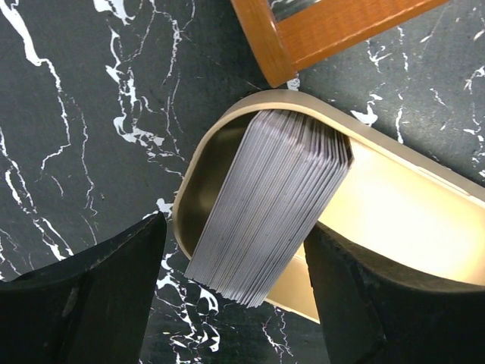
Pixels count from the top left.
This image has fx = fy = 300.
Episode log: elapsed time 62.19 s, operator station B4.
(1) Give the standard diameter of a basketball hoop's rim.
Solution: 18 inches (about 46 cm)
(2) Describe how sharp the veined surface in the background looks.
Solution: Fairly sharp
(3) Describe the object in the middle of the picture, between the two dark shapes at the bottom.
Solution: It is a greyish block with many thin parallel ridges, like a stack of thin sheets.
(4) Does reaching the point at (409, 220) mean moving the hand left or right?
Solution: Right
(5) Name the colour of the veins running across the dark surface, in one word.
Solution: White
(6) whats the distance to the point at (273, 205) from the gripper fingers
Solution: 0.038 m
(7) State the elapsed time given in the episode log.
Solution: 62.19 s
